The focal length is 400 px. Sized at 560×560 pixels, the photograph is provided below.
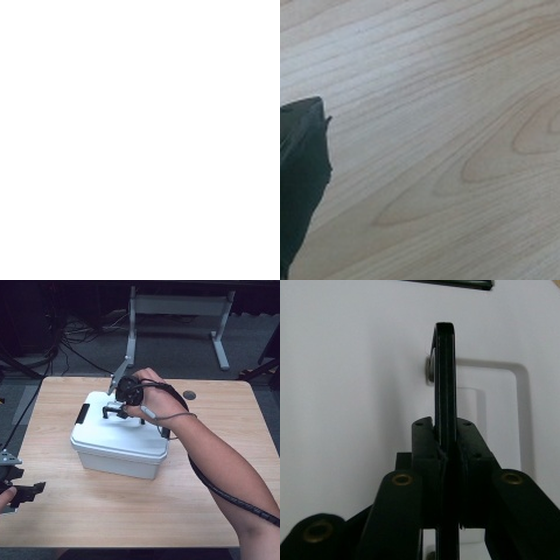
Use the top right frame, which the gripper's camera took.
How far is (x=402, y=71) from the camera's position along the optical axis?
0.209 m

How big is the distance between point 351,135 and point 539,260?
4.30 inches

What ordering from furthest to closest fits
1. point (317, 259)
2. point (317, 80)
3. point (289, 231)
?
1. point (317, 80)
2. point (317, 259)
3. point (289, 231)

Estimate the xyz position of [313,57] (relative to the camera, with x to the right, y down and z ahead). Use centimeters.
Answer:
(-5.6, -4.4, 20.9)

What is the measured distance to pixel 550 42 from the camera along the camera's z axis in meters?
0.216

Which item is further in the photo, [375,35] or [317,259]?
[375,35]

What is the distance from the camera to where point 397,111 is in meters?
0.203

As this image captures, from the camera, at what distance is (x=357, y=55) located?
0.690 feet

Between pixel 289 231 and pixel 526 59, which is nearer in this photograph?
pixel 289 231

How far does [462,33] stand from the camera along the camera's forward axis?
216 mm

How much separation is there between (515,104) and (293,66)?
0.387 feet

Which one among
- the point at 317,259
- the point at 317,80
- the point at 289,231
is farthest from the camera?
the point at 317,80

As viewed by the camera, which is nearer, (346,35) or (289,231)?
(289,231)

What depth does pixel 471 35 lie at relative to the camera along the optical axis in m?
0.216

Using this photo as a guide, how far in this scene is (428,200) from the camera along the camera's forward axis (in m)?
0.193

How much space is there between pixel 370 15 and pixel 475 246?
134mm

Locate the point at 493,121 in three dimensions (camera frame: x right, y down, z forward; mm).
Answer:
(38, -10, 204)

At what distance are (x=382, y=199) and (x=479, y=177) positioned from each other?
0.159ft

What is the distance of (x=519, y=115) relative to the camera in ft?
0.673

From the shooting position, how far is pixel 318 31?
0.213m

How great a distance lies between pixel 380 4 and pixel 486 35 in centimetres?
6.1

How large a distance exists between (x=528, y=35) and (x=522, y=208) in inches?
3.76

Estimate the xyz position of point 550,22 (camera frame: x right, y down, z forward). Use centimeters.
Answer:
(7.4, -6.7, 22.0)
